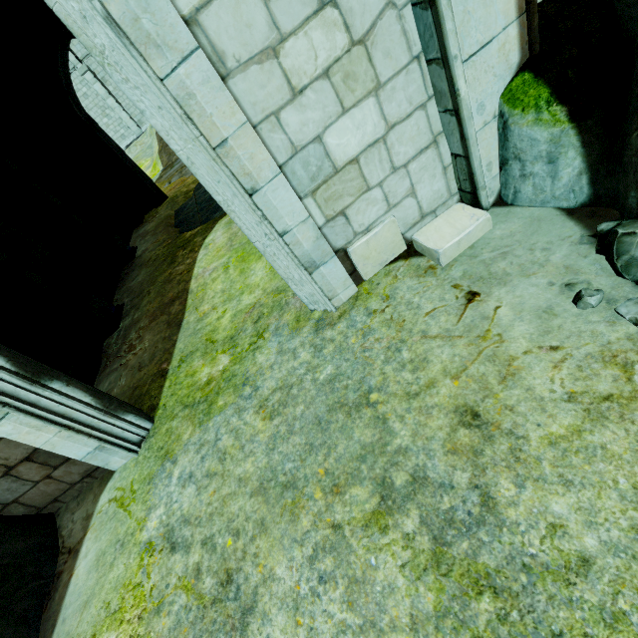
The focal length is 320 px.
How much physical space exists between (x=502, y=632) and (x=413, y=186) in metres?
3.21

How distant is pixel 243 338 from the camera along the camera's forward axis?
4.17 m

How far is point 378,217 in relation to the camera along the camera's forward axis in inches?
126

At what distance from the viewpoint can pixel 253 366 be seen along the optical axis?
3697 millimetres

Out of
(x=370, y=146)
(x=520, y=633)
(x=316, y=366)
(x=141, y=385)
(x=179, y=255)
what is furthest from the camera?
(x=179, y=255)

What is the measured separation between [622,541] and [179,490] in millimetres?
3186

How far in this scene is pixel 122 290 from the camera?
796 cm

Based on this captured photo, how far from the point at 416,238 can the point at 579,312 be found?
1502 mm

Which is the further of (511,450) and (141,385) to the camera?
(141,385)

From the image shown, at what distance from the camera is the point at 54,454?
3375 millimetres

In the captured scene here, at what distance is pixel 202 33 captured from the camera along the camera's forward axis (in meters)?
2.01

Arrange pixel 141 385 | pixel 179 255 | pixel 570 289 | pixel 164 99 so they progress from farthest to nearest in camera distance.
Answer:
1. pixel 179 255
2. pixel 141 385
3. pixel 570 289
4. pixel 164 99

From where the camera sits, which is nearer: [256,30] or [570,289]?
[256,30]

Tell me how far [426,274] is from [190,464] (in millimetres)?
2981

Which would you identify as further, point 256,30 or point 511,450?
point 256,30

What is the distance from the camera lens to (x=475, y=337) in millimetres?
2459

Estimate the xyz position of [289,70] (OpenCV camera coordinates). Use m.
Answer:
(-0.21, -1.76, 2.26)

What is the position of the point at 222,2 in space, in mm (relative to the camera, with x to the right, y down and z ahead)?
(-593, -1950, 1966)

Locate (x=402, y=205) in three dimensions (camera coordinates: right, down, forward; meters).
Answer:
(0.84, -1.14, 3.21)

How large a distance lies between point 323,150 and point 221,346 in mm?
2786

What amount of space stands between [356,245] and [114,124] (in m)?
37.5

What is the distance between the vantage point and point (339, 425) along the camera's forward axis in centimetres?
263

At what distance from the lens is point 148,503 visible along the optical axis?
3.13 m
